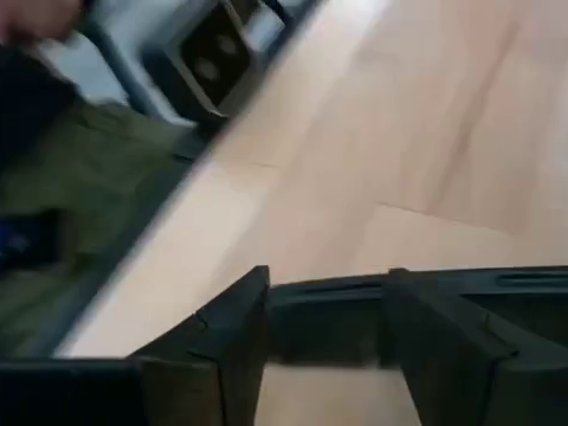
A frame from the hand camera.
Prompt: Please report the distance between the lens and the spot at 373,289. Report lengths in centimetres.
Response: 11.6

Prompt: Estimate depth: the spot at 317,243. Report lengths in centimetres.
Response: 13.9

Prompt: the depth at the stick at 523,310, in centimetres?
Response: 10.2

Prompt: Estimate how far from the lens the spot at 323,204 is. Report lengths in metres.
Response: 0.148

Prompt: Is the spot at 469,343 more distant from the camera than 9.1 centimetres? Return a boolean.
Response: false

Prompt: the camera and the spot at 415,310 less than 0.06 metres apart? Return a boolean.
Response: false

